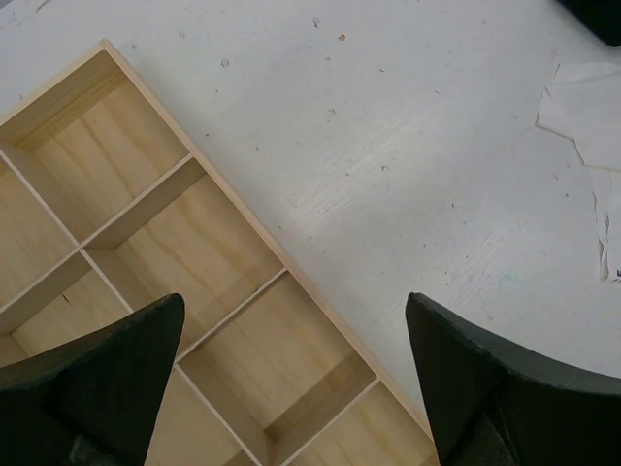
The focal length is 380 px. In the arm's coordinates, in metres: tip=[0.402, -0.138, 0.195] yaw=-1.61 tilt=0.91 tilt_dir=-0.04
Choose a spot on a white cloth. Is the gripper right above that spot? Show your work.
White cloth: pixel (580, 104)
Where the gripper would land: (301, 281)
Error right in the image ≈ 0.255 m
Error up in the image ≈ 0.161 m
Image right, in the arm's axes = (cos(yaw), sin(yaw)) = (cos(-1.61), sin(-1.61)) = (-0.039, -0.999)
Image up, in the arm's axes = (-sin(yaw), cos(yaw)) = (0.999, -0.039)
Move = error right · image right + error up · image up = 0.255 · (-0.039, -0.999) + 0.161 · (0.999, -0.039) = (0.151, -0.261) m
Target = tip + move = (0.402, -0.138) + (0.151, -0.261) = (0.553, -0.399) m
Distance to move = √(0.151² + (-0.261)²) = 0.302 m
Lined up (within 0.02 m)? 0.302 ≥ 0.02, so no
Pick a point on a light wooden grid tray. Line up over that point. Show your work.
Light wooden grid tray: pixel (119, 217)
Where the gripper would land: (301, 281)
Error right in the image ≈ -0.135 m
Error up in the image ≈ 0.045 m
Image right, in the arm's axes = (cos(yaw), sin(yaw)) = (cos(-1.61), sin(-1.61)) = (-0.039, -0.999)
Image up, in the arm's axes = (-sin(yaw), cos(yaw)) = (0.999, -0.039)
Move = error right · image right + error up · image up = -0.135 · (-0.039, -0.999) + 0.045 · (0.999, -0.039) = (0.050, 0.133) m
Target = tip + move = (0.402, -0.138) + (0.050, 0.133) = (0.452, -0.005) m
Distance to move = √(0.050² + 0.133²) = 0.142 m
Lined up before the move (within 0.02 m)? 0.142 ≥ 0.02, so no
